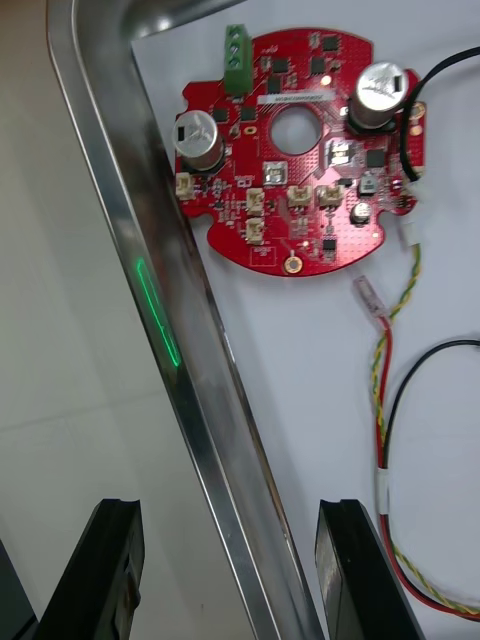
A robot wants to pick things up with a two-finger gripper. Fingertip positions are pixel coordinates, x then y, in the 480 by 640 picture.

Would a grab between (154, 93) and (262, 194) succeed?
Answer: Yes

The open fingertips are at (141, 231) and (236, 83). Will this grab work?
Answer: No

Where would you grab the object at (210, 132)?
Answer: [[169, 118], [241, 171]]

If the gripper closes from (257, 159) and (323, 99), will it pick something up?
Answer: No

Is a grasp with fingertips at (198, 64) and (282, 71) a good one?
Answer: Yes

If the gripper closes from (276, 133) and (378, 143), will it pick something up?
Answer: No

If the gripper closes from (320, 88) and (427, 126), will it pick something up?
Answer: Yes

